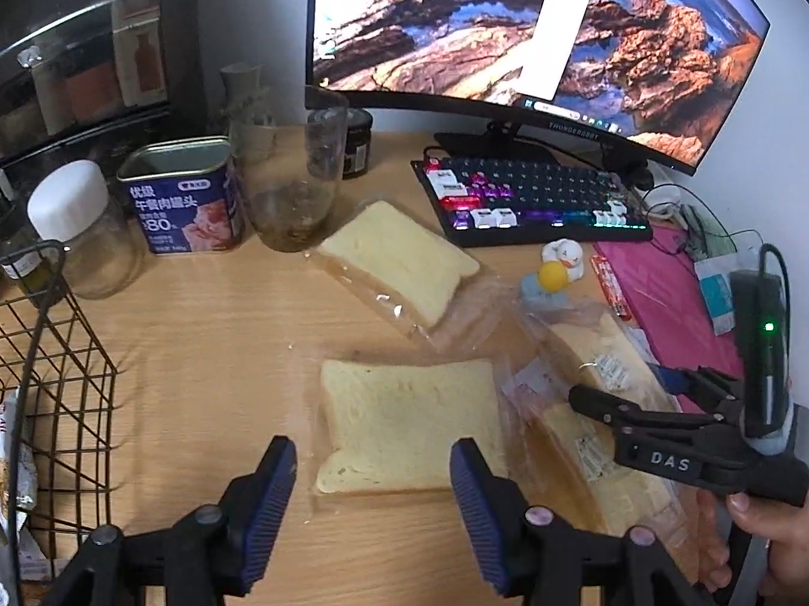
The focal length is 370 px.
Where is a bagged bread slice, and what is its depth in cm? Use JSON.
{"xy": [396, 421], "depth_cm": 20.7}
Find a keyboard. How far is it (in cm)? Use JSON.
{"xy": [487, 202], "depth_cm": 32.8}
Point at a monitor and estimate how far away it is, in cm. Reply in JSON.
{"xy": [463, 45], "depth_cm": 22.3}
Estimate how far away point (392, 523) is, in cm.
19.9
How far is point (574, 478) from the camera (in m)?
0.198
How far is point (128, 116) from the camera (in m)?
0.221
